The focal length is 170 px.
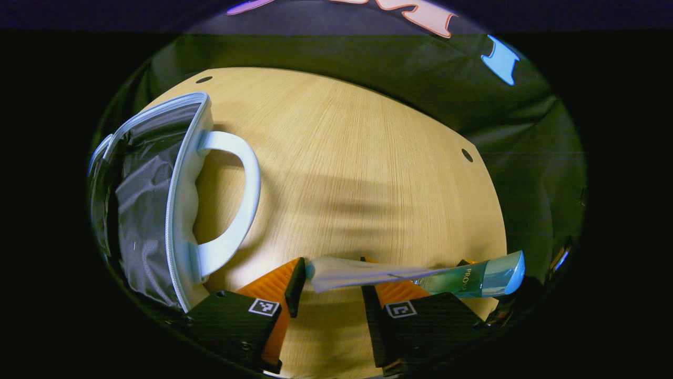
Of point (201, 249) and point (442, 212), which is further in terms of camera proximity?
point (442, 212)

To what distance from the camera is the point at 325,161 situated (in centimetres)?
21.9

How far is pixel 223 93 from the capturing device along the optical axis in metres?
0.242

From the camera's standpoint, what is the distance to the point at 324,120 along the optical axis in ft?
0.867

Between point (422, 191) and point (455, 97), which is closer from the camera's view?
point (422, 191)

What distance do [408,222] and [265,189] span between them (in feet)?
0.614

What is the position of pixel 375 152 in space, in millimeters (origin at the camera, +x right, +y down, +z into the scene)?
(62, -72, 257)

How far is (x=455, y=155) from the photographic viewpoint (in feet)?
1.181

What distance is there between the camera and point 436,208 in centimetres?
23.8

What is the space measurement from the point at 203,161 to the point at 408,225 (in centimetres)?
27.4

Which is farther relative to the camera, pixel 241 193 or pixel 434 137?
pixel 434 137

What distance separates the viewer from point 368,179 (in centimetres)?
22.4

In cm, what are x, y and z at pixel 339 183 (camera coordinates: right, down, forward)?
(0.4, -1.3, 20.7)

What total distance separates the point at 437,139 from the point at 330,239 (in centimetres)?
39.7

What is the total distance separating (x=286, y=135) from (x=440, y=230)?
0.283 m

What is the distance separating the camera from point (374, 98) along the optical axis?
0.372 meters

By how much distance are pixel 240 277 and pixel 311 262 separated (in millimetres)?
77

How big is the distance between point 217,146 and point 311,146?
0.127m

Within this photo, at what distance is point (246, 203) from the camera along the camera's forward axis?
4.79 inches

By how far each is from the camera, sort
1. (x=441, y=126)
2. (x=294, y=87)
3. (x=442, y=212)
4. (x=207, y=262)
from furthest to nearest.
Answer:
(x=441, y=126), (x=294, y=87), (x=442, y=212), (x=207, y=262)

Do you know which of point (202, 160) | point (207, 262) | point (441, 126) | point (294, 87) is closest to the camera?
point (207, 262)

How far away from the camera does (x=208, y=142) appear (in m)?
0.134

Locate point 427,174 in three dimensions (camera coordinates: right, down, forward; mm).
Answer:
(167, -37, 273)
